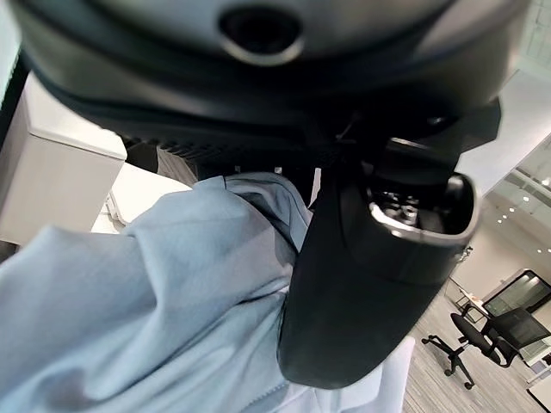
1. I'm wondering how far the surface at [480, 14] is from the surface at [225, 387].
approx. 0.118 m
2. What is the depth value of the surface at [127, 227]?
approx. 0.093 m
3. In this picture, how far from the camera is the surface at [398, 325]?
approx. 0.077 m
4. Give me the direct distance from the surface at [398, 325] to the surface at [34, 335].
approx. 0.109 m
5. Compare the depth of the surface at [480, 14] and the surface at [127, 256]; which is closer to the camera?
the surface at [480, 14]
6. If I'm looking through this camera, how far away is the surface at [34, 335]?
approx. 0.077 m
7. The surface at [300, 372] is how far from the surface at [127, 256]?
approx. 0.072 m
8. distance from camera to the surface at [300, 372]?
approx. 0.094 m
